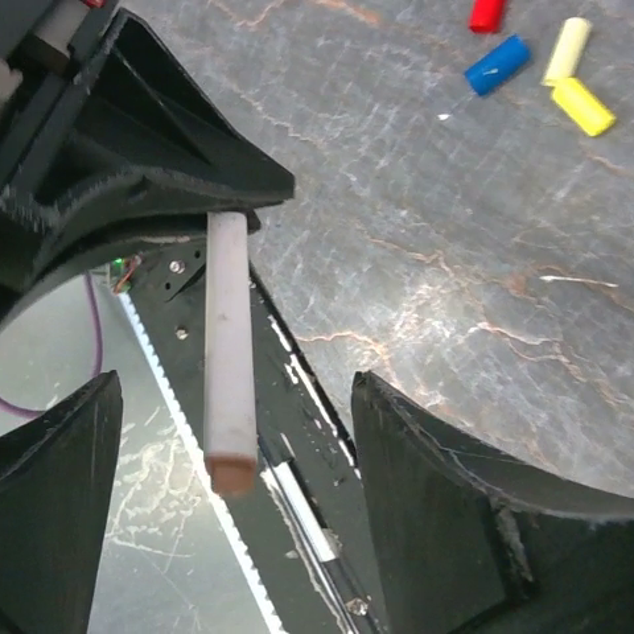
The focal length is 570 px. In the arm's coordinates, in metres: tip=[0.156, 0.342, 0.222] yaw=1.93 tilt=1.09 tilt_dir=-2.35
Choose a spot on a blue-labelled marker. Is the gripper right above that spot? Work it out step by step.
Blue-labelled marker: at (507, 58)
Spot straight below the gripper: (236, 383)
Offset right in the image ≈ 0.023 m
Offset up in the image ≈ 0.160 m
Image right, in the arm's axes = (cos(yaw), sin(yaw)) = (cos(1.93), sin(1.93)) = (-0.352, 0.936)
Image up, in the arm's axes = (-sin(yaw), cos(yaw)) = (-0.936, -0.352)
Move = offset right × image right + offset up × image up = 0.023 × (-0.352, 0.936) + 0.160 × (-0.936, -0.352) = (-0.158, -0.035) m
Target = tip + move = (0.156, 0.342) + (-0.158, -0.035) = (-0.002, 0.307) m
Length of the move = √((-0.158)² + (-0.035)²) = 0.162 m
Lined up (within 0.02 m)? 0.162 ≥ 0.02, so no
